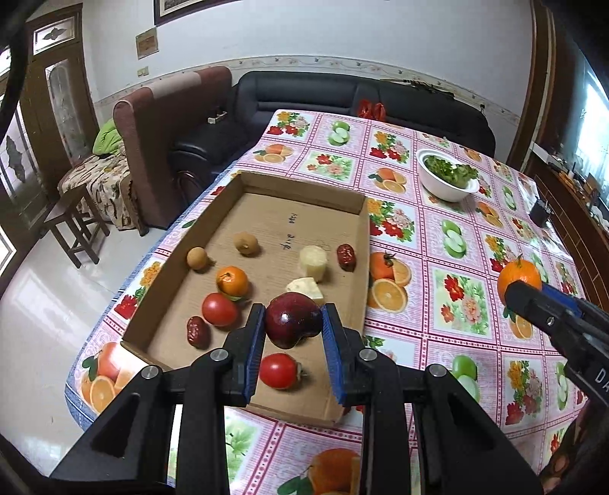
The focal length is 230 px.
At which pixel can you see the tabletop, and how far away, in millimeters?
(457,244), 315 millimeters

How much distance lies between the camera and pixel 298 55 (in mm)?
1256

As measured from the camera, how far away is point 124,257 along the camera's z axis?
1.29 meters

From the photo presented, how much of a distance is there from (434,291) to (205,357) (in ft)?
0.93

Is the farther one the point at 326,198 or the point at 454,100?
the point at 454,100

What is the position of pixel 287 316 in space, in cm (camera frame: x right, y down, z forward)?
(-0.3, 3.1, 10.8)

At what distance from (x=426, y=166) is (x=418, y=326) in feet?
1.08

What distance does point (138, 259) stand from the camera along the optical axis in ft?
4.20

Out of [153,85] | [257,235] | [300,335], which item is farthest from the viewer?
[153,85]

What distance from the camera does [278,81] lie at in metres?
1.27

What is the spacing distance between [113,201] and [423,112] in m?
2.15

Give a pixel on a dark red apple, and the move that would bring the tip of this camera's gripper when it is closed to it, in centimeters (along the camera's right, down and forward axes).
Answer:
(293, 320), offset (0.0, -0.2, -2.3)

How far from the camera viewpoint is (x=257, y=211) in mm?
347

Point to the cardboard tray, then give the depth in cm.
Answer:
[300,188], 35.0 cm

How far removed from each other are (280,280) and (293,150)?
33.4cm

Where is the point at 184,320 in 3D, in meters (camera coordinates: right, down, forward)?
(-0.117, 0.075, 0.225)

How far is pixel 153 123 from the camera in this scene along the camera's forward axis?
38.01 inches

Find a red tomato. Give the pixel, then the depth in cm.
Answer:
(279, 370), 17.2 cm

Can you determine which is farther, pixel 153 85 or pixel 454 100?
pixel 454 100

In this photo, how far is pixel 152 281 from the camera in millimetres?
212

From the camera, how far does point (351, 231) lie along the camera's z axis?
0.33m
